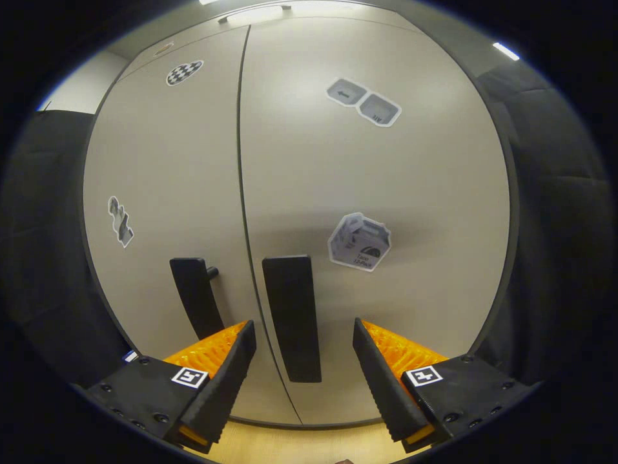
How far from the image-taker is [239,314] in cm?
15.4

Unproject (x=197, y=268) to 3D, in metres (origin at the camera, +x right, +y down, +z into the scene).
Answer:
(-0.071, 0.026, 0.117)

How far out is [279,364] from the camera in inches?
6.37

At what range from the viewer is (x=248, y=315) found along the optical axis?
6.05 inches

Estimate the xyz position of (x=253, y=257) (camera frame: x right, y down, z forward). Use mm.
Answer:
(-40, 21, 146)

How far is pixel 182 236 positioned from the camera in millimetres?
146

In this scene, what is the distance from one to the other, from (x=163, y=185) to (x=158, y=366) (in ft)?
0.495

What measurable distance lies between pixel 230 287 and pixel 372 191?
0.440 feet

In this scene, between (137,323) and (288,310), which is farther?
(137,323)

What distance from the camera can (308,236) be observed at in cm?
14.3

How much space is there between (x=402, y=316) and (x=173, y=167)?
0.236 metres

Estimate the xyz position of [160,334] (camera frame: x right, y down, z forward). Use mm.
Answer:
(-168, 131, 165)

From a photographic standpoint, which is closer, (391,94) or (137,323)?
(391,94)

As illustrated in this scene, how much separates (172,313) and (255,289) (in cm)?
10.1

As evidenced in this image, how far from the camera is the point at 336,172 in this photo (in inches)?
5.34

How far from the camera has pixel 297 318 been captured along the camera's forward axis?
0.122 meters

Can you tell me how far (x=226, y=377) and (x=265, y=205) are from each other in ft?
0.398

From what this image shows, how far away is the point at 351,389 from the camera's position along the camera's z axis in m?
0.167

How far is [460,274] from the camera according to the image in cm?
14.3

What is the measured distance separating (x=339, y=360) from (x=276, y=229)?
14.7 cm
